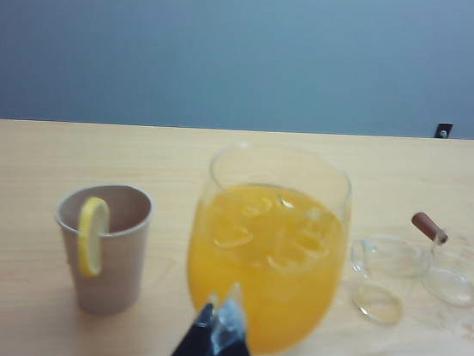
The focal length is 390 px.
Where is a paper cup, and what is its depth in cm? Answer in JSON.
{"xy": [105, 248], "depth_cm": 28.7}
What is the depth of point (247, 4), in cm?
161.0
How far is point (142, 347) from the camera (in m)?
0.308
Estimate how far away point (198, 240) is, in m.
0.175
